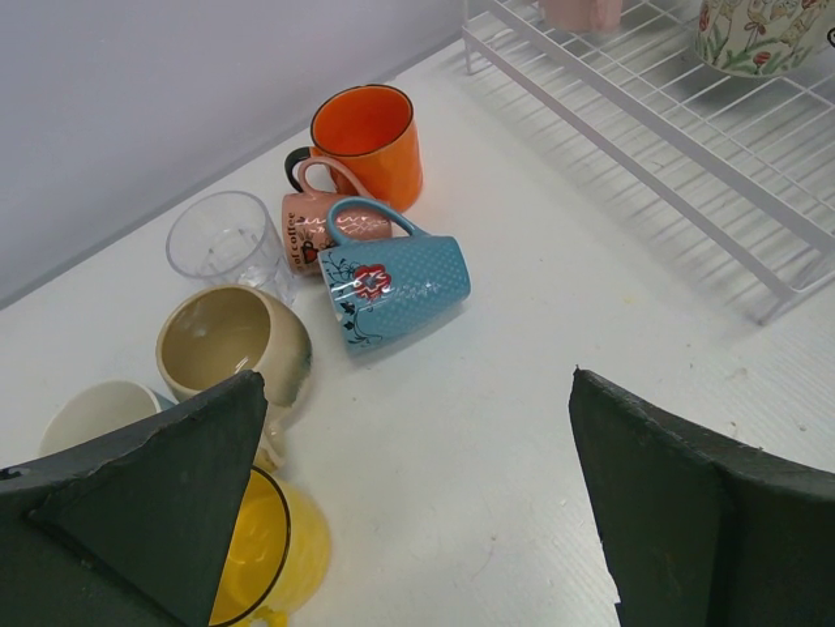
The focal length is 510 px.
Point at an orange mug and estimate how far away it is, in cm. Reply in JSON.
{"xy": [363, 129], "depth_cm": 47.4}
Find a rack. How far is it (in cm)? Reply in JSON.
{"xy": [737, 150], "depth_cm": 46.0}
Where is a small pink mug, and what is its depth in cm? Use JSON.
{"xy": [305, 209], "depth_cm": 41.4}
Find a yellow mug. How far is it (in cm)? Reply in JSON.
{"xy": [251, 587], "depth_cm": 33.9}
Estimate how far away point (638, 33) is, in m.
0.556
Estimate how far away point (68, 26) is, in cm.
41.1
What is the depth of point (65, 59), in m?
0.425
